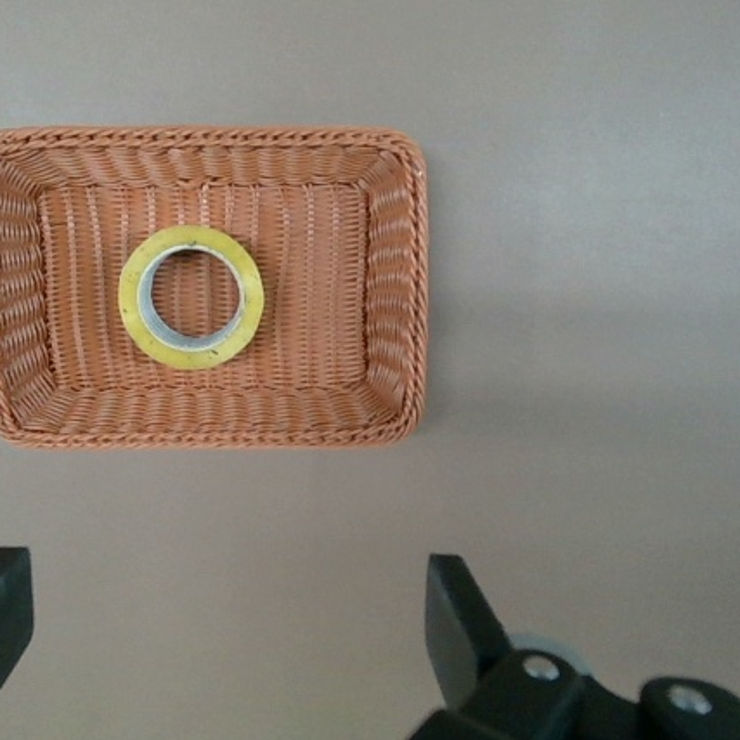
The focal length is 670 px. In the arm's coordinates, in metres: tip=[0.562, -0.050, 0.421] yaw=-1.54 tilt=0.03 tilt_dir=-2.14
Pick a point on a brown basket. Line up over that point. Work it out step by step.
Brown basket: pixel (323, 203)
Going straight down, the gripper lands at: (249, 359)
Error right in the image ~ 0.064 m
Error up in the image ~ 0.131 m
Image right, in the arm's axes = (cos(yaw), sin(yaw)) = (cos(-1.54), sin(-1.54)) = (0.031, -1.000)
Image up, in the arm's axes = (-sin(yaw), cos(yaw)) = (1.000, 0.031)
Move = error right * image right + error up * image up = 0.064 * (0.031, -1.000) + 0.131 * (1.000, 0.031) = (0.133, -0.060) m
Goal = tip + move = (0.562, -0.050) + (0.133, -0.060) = (0.695, -0.110) m
Distance to move = sqrt(0.133**2 + (-0.060)**2) = 0.146 m
Lined up already (within 0.02 m)? 0.146 >= 0.02, so no
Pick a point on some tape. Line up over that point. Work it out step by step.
Tape: pixel (181, 350)
Going straight down, the gripper lands at: (249, 359)
Error right in the image ~ -0.053 m
Error up in the image ~ 0.015 m
Image right, in the arm's axes = (cos(yaw), sin(yaw)) = (cos(-1.54), sin(-1.54)) = (0.031, -1.000)
Image up, in the arm's axes = (-sin(yaw), cos(yaw)) = (1.000, 0.031)
Move = error right * image right + error up * image up = -0.053 * (0.031, -1.000) + 0.015 * (1.000, 0.031) = (0.013, 0.053) m
Goal = tip + move = (0.562, -0.050) + (0.013, 0.053) = (0.575, 0.003) m
Distance to move = sqrt(0.013**2 + 0.053**2) = 0.055 m
Lined up already (within 0.02 m)? 0.055 >= 0.02, so no
